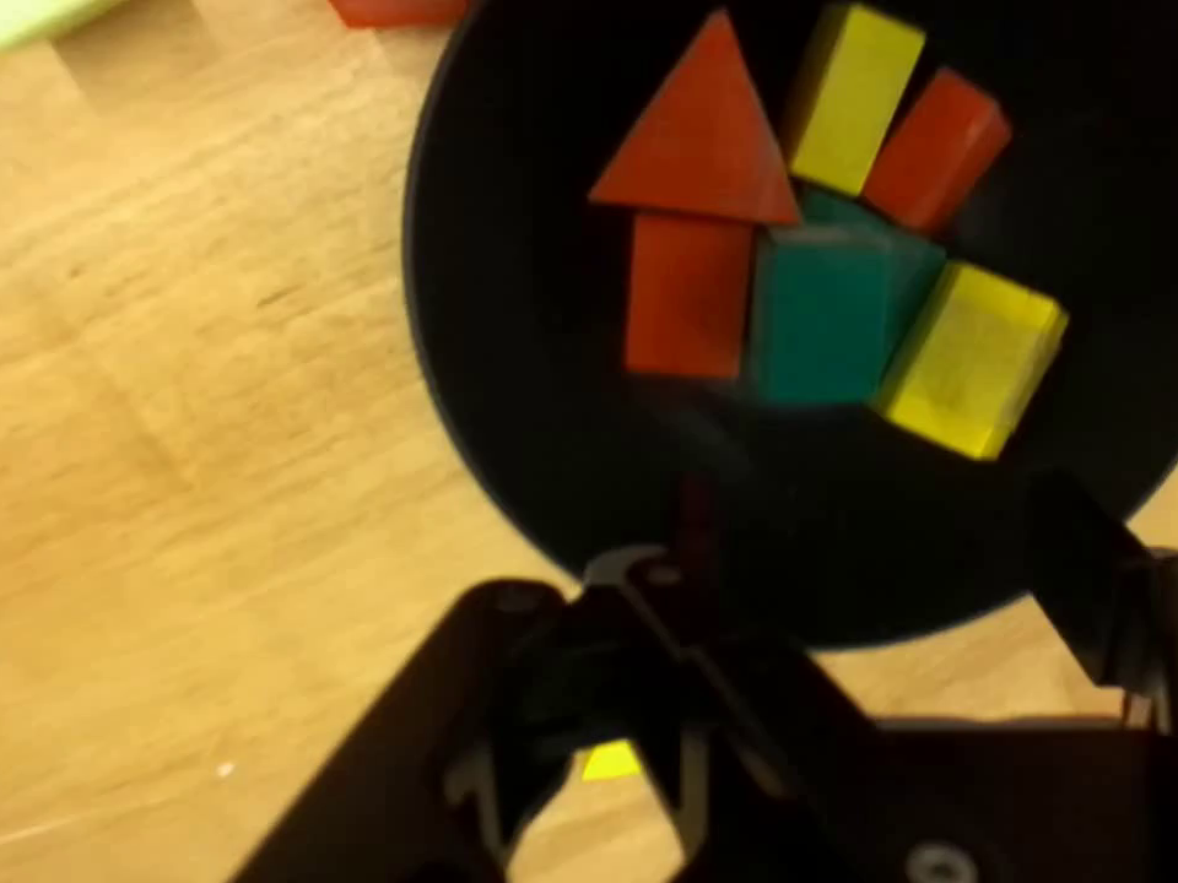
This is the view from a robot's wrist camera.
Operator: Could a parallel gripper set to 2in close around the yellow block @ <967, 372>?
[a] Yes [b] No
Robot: [a]
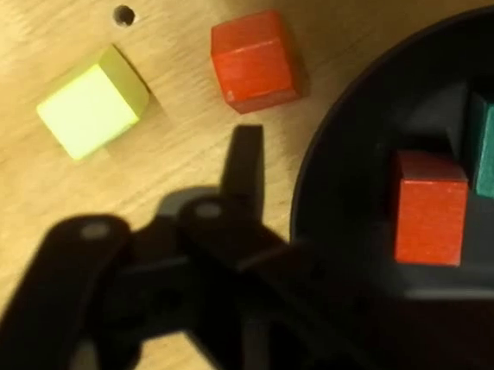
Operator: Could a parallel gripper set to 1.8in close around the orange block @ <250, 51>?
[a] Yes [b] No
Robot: [a]
